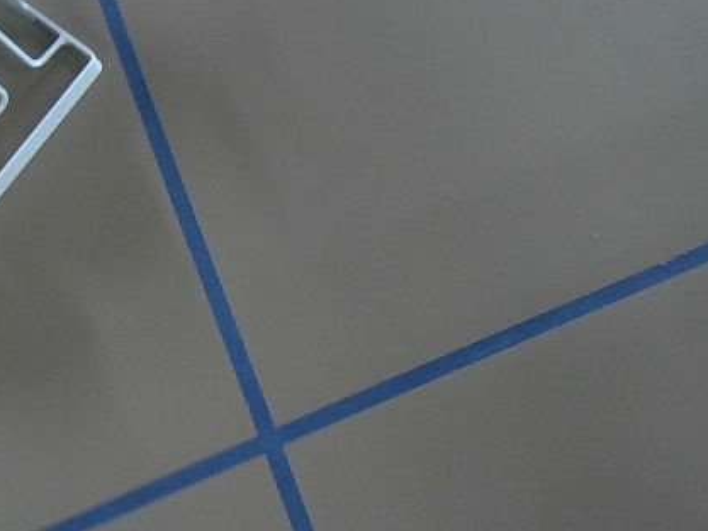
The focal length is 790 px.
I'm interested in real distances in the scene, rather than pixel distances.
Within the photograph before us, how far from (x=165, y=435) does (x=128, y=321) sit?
0.215 ft

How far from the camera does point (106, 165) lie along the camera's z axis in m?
0.453

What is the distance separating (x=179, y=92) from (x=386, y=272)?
6.38 inches

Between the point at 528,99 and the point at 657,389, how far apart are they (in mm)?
175

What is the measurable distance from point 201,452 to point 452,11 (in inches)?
11.44

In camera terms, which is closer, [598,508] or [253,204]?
[598,508]

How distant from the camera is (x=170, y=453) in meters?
0.423

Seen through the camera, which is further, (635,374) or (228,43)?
(228,43)

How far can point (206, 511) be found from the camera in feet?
1.368

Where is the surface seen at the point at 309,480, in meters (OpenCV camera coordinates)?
(-0.023, 0.113, 0.418)

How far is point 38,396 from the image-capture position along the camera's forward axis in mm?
430

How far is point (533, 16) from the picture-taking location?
464 millimetres

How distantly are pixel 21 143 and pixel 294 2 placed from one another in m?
0.180

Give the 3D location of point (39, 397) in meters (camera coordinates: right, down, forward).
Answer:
(-0.171, 0.072, 0.430)

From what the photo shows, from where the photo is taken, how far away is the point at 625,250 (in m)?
0.437

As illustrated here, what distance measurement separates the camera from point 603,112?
452 millimetres

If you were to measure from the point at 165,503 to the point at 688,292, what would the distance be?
30.2 cm

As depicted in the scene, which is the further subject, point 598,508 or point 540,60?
point 540,60

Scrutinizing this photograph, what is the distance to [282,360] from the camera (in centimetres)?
43.0

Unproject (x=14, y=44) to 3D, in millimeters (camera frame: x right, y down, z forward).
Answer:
(-198, -129, 454)

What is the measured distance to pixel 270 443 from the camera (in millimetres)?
422
